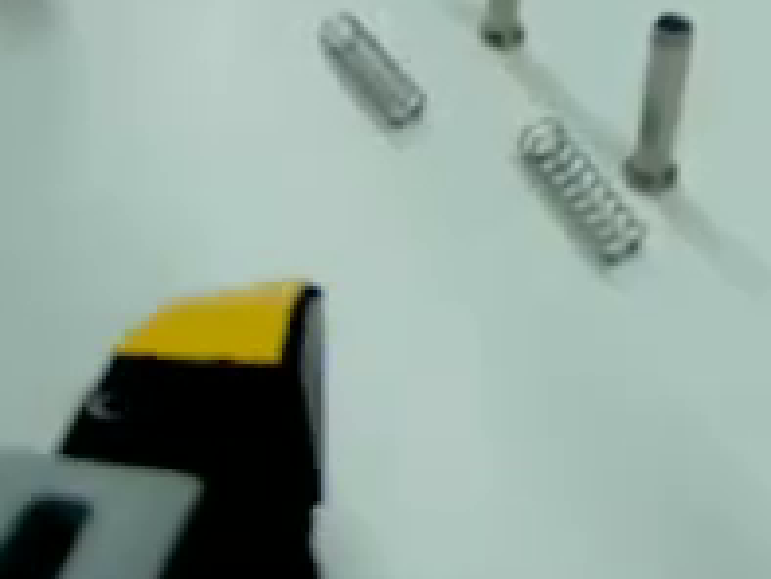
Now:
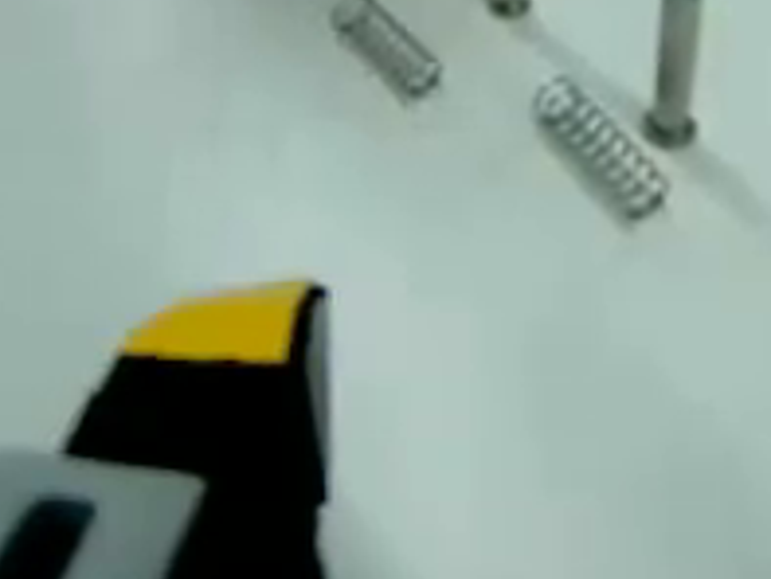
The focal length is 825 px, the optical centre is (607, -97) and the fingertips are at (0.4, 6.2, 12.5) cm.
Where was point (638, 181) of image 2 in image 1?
[616, 227]
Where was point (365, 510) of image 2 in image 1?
[359, 513]
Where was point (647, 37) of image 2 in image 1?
[634, 84]
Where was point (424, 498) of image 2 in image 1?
[410, 511]
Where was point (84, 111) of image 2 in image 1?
[78, 118]
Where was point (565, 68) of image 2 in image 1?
[552, 108]
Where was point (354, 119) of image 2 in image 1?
[339, 144]
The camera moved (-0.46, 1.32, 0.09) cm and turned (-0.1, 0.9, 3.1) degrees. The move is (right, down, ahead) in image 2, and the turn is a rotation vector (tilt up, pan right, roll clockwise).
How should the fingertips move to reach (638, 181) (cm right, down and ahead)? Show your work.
Match in image 1: (616, 227)
Lens distortion: too large to triangulate
Depth by eye ≈ 21.7 cm
Right of the camera ≈ 0.9 cm
Down from the camera ≈ 7.6 cm
From the fingertips = (right, down, depth) − fingertips = (0.9, 7.6, 21.7) − (0.4, 6.2, 12.5) = (0.5, 1.4, 9.2) cm
Between the fingers? no
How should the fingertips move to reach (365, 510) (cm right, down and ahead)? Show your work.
Match in image 1: (359, 513)
Lens distortion: too large to triangulate
Depth by eye ≈ 13.1 cm
Right of the camera ≈ -5.0 cm
Down from the camera ≈ 12.5 cm
From the fingertips = (right, down, depth) − fingertips = (-5.0, 12.5, 13.1) − (0.4, 6.2, 12.5) = (-5.4, 6.3, 0.6) cm
Between the fingers? no
